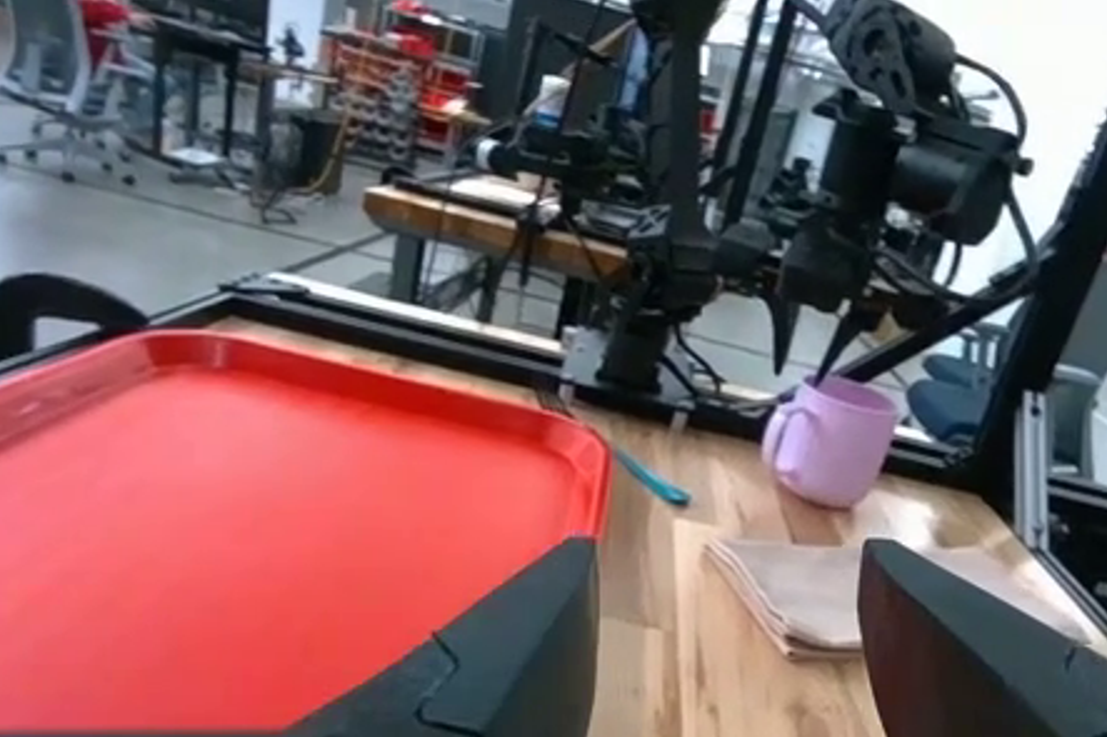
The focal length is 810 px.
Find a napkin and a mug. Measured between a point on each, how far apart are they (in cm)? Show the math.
Napkin: at (800, 593), depth ≈ 50.0 cm
Mug: at (828, 435), depth ≈ 64.5 cm
Offset in the image plane ≈ 10.8 cm
Depth offset = 64.5 - 50.0 = 14.5 cm
Total distance = sqrt(offset in the image plane^2 + depth offset^2) = sqrt(10.8^2 + 14.5^2) = 18.1 cm
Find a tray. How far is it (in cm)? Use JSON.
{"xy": [161, 535], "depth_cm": 39.7}
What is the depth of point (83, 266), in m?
3.18
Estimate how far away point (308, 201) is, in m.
5.28
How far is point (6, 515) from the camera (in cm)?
38.1
